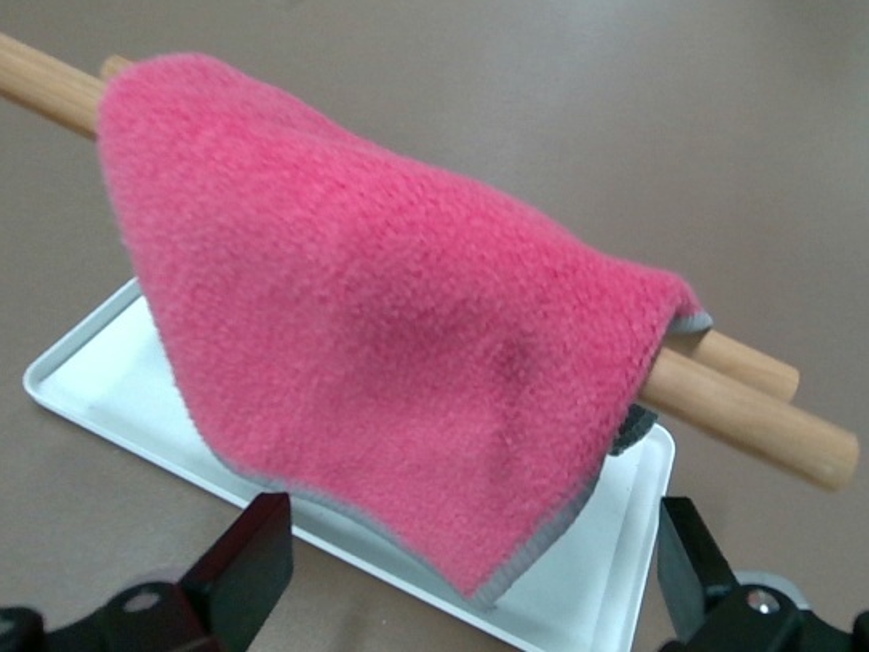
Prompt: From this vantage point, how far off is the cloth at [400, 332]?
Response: 0.138 m

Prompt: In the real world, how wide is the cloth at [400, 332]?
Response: 0.121 m

